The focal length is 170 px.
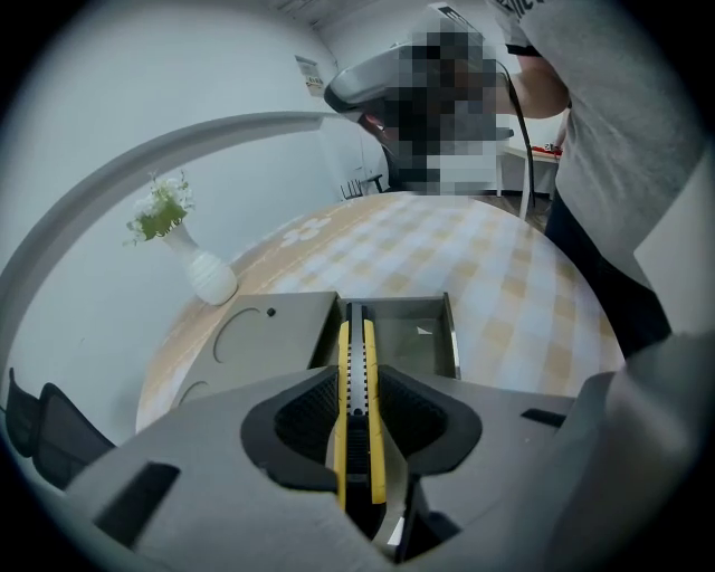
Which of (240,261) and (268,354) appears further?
(240,261)

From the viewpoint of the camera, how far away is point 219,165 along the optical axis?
2.606 feet

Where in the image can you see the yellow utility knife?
(359, 352)

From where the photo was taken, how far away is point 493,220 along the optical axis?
0.881 ft

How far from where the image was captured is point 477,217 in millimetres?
292

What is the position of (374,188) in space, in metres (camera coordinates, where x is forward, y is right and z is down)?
(2.010, 0.239, -1.237)

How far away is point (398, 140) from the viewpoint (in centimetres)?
12.6

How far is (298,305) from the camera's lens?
7.18 inches

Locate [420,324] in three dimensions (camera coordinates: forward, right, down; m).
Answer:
(0.169, 0.068, 0.043)

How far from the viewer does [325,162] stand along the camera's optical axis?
5.611 feet

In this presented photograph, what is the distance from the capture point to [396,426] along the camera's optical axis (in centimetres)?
7.3

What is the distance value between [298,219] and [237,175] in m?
0.82

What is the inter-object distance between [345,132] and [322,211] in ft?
7.34

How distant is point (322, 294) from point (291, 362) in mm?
79

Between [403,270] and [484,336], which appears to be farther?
[403,270]

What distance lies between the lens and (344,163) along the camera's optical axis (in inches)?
79.20

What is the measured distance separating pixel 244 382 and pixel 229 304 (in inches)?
11.09

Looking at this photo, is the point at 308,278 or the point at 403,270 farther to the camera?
the point at 308,278
